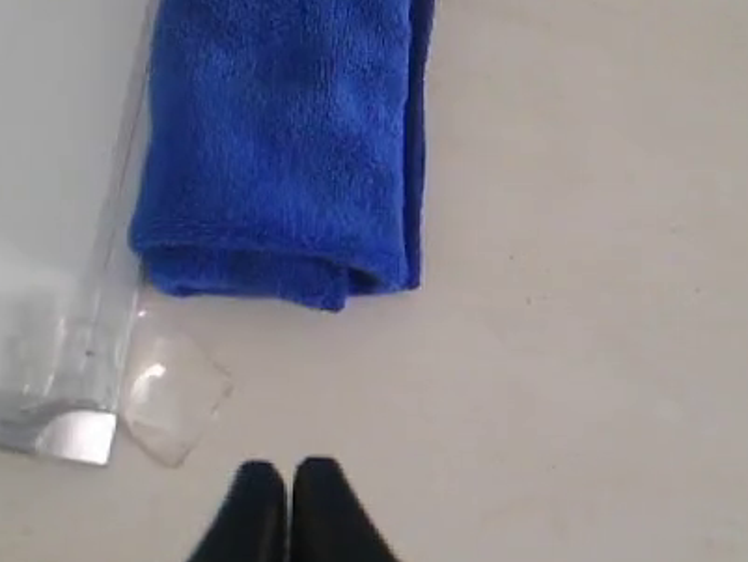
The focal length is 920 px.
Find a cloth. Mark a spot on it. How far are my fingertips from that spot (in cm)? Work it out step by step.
Where the fingertips would meet: at (291, 526), depth ≈ 12.0 cm
Cloth: at (288, 152), depth ≈ 23.7 cm
Ahead = object depth - fingertip depth = 23.7 - 12.0 = 11.7 cm
Right of the fingertips ≈ -0.2 cm
Down from the fingertips ≈ -6.5 cm
Straight-line distance = sqrt(ahead^2 + right^2 + down^2) = sqrt(11.7^2 + (-0.2)^2 + (-6.5)^2) = 13.4 cm
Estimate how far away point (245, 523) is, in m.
0.097
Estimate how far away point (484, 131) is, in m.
0.281
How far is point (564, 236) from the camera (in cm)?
27.6
